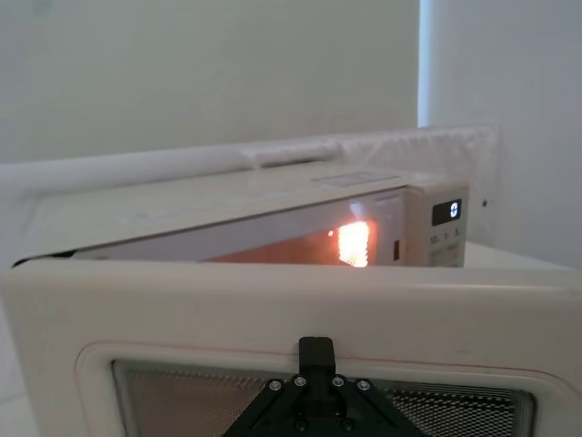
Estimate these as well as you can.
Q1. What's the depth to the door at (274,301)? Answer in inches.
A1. Approx. 6.8 inches

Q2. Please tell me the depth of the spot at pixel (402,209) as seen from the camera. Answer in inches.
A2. Approx. 15.4 inches

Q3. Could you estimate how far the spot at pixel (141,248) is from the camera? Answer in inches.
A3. Approx. 9.3 inches

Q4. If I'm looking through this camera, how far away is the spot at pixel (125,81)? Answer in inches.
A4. Approx. 22.0 inches

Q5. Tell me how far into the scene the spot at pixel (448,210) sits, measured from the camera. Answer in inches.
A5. Approx. 15.6 inches

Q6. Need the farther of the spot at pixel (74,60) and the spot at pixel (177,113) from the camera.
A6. The spot at pixel (177,113)

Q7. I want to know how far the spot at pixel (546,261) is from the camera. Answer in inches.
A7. Approx. 35.2 inches

